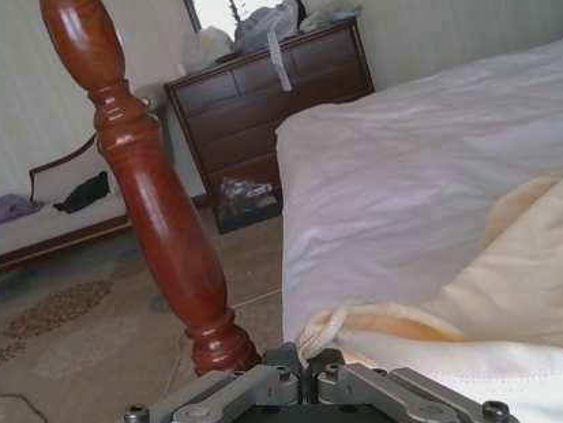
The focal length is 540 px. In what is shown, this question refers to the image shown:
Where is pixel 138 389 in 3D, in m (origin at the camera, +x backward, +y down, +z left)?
(-1.734, 0.588, 0.472)

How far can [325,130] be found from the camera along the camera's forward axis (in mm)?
1405

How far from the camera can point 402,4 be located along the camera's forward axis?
11.714 feet

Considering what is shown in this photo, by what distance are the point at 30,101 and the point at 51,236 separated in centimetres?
112.2

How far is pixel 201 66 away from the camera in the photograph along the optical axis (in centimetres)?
326.9

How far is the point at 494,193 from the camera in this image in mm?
668

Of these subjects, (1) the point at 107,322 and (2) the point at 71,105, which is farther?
(2) the point at 71,105

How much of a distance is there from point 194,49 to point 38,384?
2103mm

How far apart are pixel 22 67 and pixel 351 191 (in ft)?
11.40

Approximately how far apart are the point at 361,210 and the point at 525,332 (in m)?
0.47

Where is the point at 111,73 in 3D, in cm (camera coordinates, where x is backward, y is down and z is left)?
(-66.9, -17.2, 21.2)

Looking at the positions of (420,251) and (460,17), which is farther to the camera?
(460,17)

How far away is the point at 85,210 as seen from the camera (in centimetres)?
308.9

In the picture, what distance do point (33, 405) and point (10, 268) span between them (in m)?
1.70

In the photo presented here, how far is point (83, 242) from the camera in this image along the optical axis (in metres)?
3.20

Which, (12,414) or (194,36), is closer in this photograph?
(12,414)

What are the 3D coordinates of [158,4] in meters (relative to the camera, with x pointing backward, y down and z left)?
(-3.520, -1.339, 0.797)

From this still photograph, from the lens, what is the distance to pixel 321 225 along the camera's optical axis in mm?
746

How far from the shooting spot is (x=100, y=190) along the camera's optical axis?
3.20 meters

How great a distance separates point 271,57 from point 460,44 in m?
1.38

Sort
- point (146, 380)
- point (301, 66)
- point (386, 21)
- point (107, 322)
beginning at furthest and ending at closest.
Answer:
point (386, 21), point (301, 66), point (107, 322), point (146, 380)

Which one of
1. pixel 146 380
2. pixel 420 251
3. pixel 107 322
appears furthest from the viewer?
pixel 107 322

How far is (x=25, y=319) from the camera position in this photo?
9.070ft
